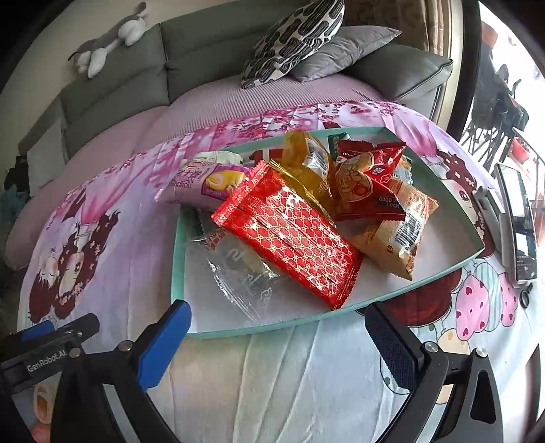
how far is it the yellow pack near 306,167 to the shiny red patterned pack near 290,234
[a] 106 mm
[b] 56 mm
[b] 56 mm
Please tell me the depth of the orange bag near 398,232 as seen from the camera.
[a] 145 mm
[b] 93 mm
[a] 145 mm
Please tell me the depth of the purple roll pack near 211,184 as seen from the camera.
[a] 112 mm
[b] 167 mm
[b] 167 mm
